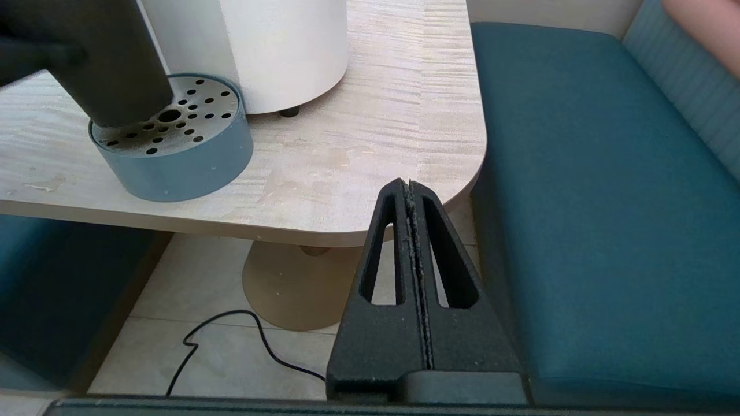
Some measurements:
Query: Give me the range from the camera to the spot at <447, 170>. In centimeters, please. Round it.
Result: It's 32 centimeters away.
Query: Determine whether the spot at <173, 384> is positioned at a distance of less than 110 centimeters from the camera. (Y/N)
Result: Y
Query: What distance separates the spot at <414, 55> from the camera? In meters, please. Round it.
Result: Its depth is about 0.45 meters.
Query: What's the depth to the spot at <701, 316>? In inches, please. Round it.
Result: Close to 20 inches.
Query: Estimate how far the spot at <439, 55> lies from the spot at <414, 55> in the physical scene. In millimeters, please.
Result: Roughly 31 millimeters in a straight line.
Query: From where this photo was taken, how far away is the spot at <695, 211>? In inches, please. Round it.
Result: It's 25 inches away.
